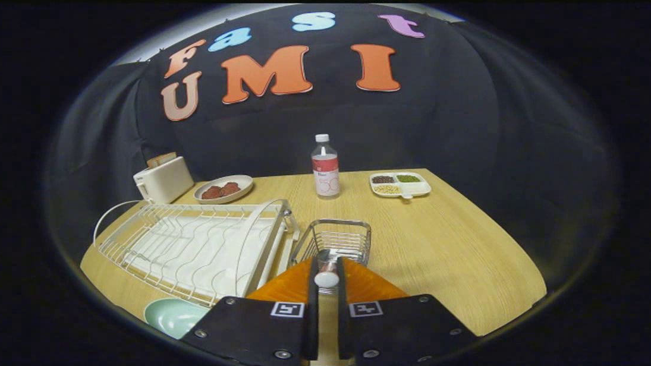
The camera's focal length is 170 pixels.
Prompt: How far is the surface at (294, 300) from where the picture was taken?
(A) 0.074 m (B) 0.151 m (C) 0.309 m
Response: A

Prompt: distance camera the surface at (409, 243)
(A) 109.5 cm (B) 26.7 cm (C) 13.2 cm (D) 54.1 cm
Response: B

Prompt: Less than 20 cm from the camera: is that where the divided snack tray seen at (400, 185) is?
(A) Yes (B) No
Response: B

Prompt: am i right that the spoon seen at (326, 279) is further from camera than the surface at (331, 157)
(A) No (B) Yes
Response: A

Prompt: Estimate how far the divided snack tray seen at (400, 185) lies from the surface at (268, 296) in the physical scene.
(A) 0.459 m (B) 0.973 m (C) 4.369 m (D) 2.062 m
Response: A

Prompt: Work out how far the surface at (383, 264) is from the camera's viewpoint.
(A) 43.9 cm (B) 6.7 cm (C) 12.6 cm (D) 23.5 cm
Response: D

